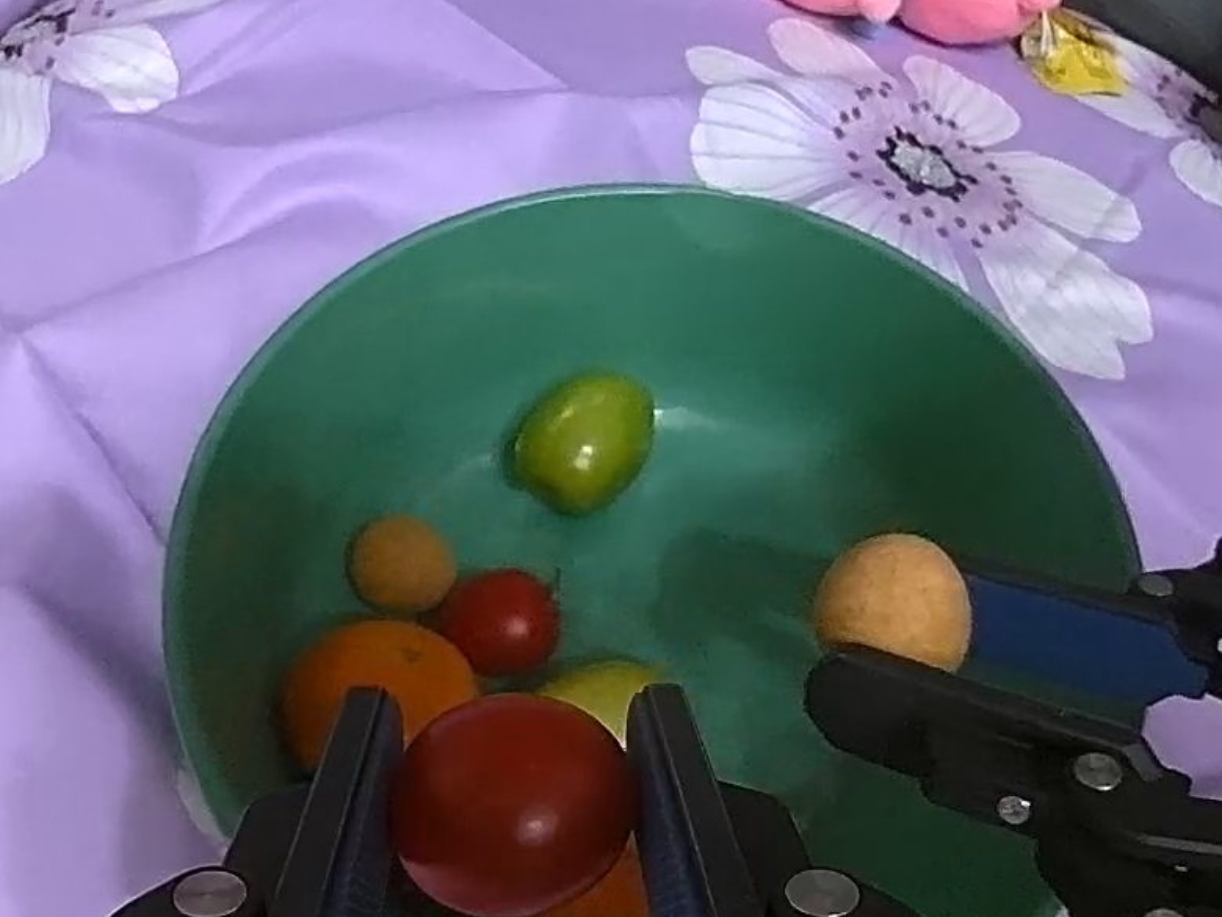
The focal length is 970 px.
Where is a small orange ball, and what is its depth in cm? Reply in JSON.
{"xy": [400, 659], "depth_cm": 20.6}
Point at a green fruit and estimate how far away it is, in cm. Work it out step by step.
Location: (583, 439)
Edge pixels: (543, 498), (629, 378)
Size in pixels = sqrt((629 - 543)^2 + (498 - 378)^2) = 148 px
True size ≈ 4.0 cm
Depth = focal length * true size / size in pixels = 970 * 4.0 / 148 = 26.2 cm
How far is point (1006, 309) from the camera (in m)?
0.340
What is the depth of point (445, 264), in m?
0.233
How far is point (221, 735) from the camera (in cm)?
16.9
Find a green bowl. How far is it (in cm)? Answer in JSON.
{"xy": [835, 397], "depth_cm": 25.9}
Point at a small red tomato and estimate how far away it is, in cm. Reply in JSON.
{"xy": [505, 616], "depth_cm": 23.0}
